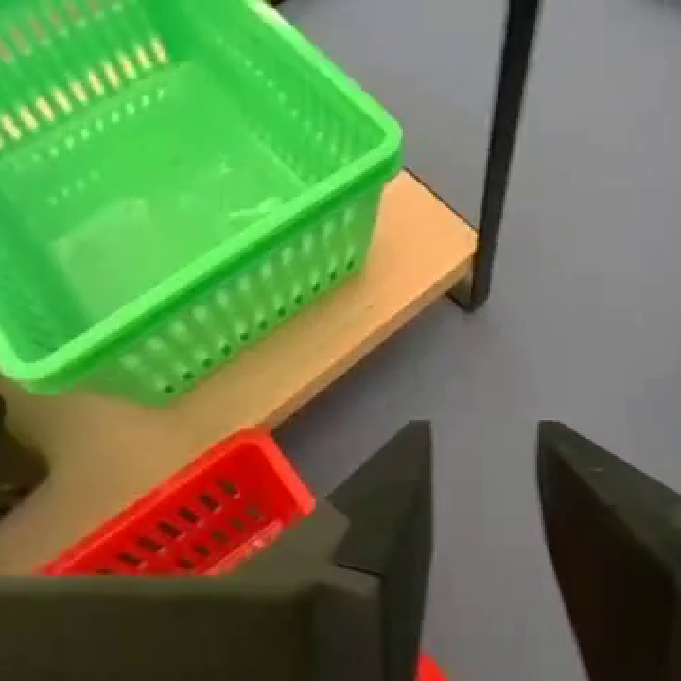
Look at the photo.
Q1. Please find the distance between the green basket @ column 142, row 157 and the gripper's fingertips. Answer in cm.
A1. Approx. 20.3 cm

